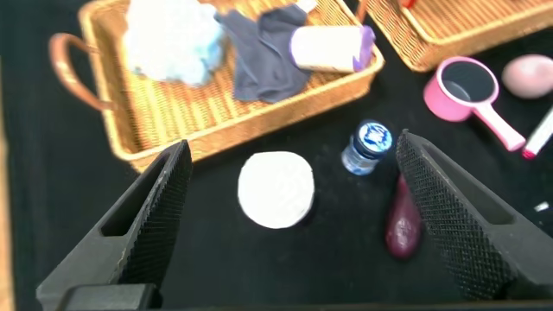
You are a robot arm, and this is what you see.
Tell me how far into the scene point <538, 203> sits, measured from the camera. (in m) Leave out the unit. 0.39
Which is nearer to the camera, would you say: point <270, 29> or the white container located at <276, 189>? white container located at <276, 189>
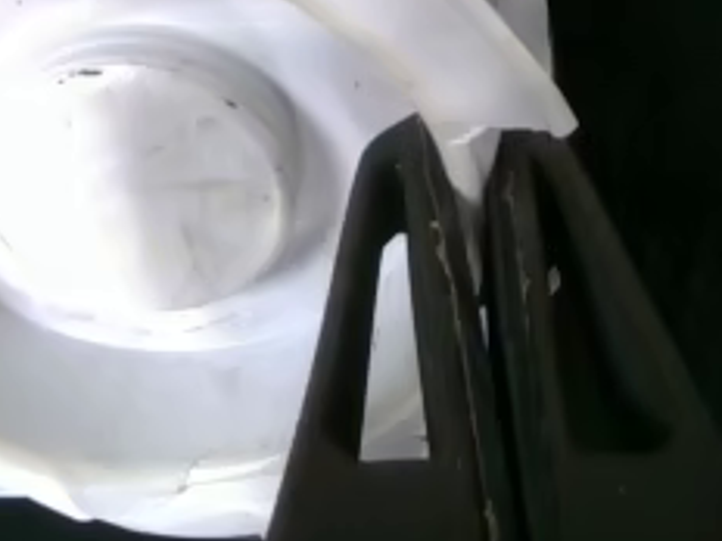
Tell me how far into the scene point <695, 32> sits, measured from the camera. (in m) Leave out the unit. 0.23
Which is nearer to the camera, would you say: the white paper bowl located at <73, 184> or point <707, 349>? white paper bowl located at <73, 184>
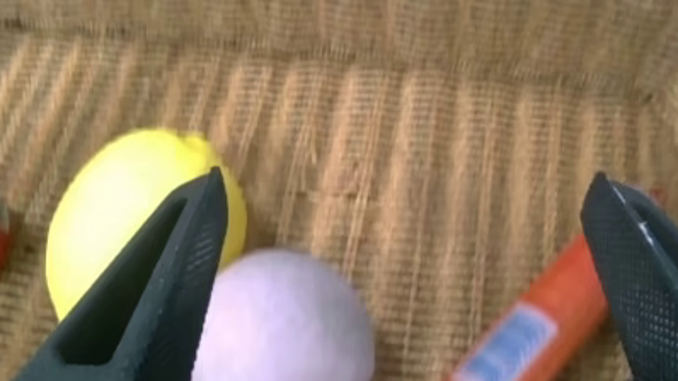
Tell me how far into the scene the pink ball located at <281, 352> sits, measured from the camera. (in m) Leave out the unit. 0.17
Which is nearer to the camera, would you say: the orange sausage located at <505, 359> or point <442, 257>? orange sausage located at <505, 359>
